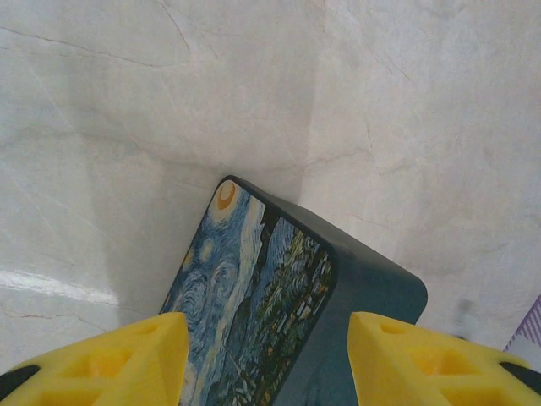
Q: What's the camera depth reading for pixel <48, 57>? Measure in inches.
A: roughly 6.5 in
Q: What's the camera depth reading for pixel <402, 92>? Measure in inches.
A: roughly 11.1 in
Q: What's the camera depth reading for pixel <330, 111>? Measure in inches.
A: roughly 10.0 in
Q: What's the camera depth reading for pixel <68, 57>? Measure in inches.
A: roughly 6.6 in
